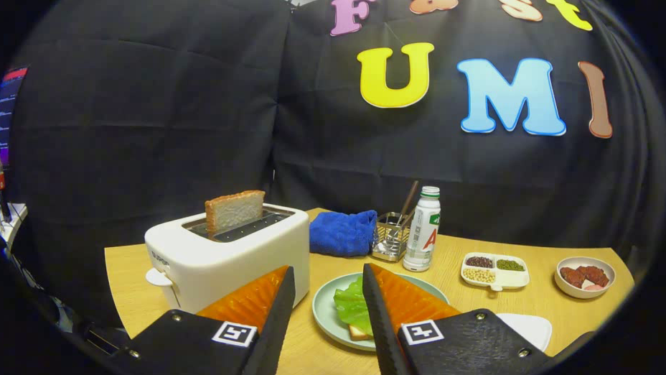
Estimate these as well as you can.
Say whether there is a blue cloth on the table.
Yes, there is.
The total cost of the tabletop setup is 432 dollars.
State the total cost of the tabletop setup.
432 dollars
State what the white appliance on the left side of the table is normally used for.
Toasting bread
Along the viewing direction, how far away is the white bottle at x=423, y=228? (in cm)
43.2 cm
depth of the leafy greens at x=350, y=304
(in cm)
29.5 cm
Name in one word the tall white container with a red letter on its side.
Bottle
How far into the scene is the toast slice at x=234, y=210, counting from the camera? (in cm)
26.0 cm
Is the pale green plate at x=325, y=318 or is the white toaster at x=224, y=259 the farther one from the camera?
The pale green plate
